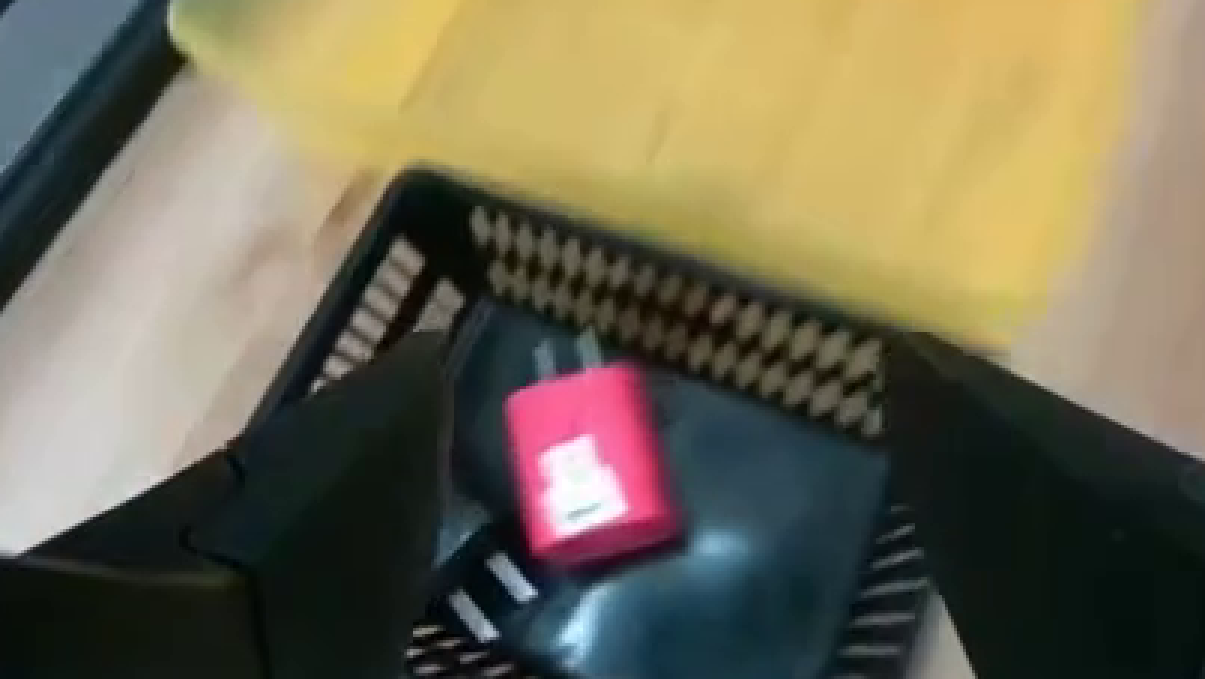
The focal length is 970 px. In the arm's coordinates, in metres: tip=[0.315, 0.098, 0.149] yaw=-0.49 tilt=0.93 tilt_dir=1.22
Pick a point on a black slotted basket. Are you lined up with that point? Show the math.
Black slotted basket: at (731, 638)
Spot straight below the gripper: (744, 618)
Offset right in the picture ≈ -0.003 m
Offset up in the picture ≈ -0.004 m
Picture right, in the arm's axes = (cos(yaw), sin(yaw)) = (cos(-0.49), sin(-0.49)) = (0.882, -0.471)
Picture up, in the arm's axes = (-sin(yaw), cos(yaw)) = (0.471, 0.882)
Move = offset right * picture right + offset up * picture up = -0.003 * (0.882, -0.471) + (-0.004) * (0.471, 0.882) = (-0.005, -0.002) m
New position = tip + move = (0.315, 0.098) + (-0.005, -0.002) = (0.310, 0.096) m
Distance to move = sqrt((-0.005)^2 + (-0.002)^2) = 0.005 m
Lined up (within 0.02 m)? 0.005 < 0.02, so yes
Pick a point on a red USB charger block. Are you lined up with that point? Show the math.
Red USB charger block: at (590, 471)
Spot straight below the gripper: (744, 618)
Offset right in the picture ≈ -0.032 m
Offset up in the picture ≈ 0.027 m
Picture right, in the arm's axes = (cos(yaw), sin(yaw)) = (cos(-0.49), sin(-0.49)) = (0.882, -0.471)
Picture up, in the arm's axes = (-sin(yaw), cos(yaw)) = (0.471, 0.882)
Move = offset right * picture right + offset up * picture up = -0.032 * (0.882, -0.471) + 0.027 * (0.471, 0.882) = (-0.016, 0.039) m
New position = tip + move = (0.315, 0.098) + (-0.016, 0.039) = (0.299, 0.137) m
Distance to move = sqrt((-0.016)^2 + 0.039^2) = 0.042 m
Lined up (within 0.02 m)? 0.042 >= 0.02, so no
